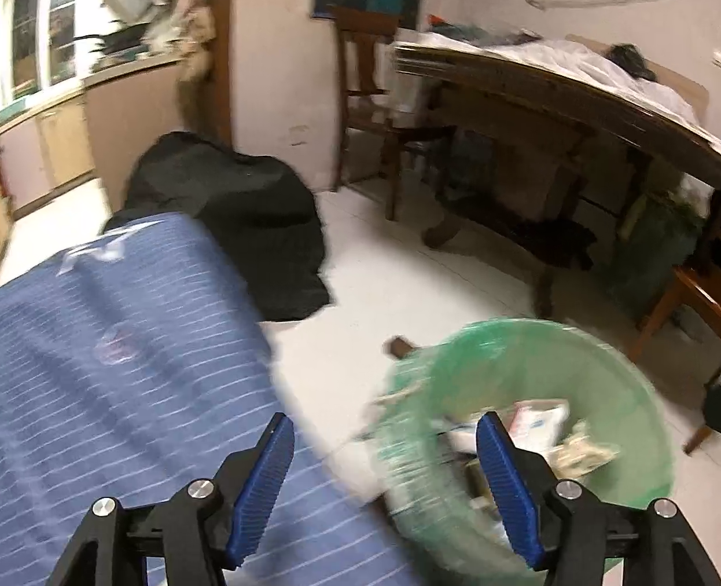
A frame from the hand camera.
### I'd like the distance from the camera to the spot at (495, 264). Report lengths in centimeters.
about 126.3 cm

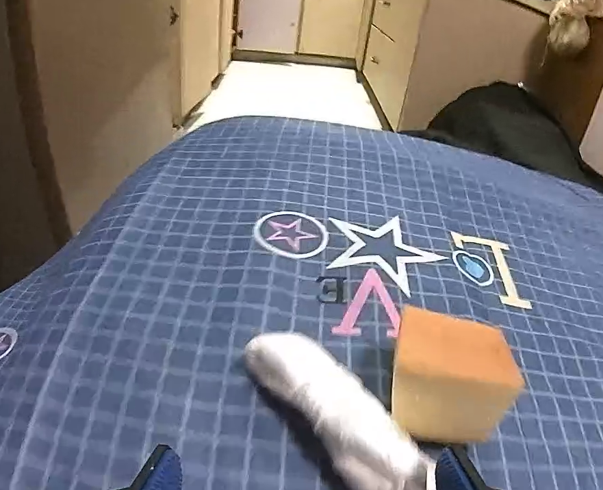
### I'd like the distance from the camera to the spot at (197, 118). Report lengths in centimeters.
about 178.3 cm

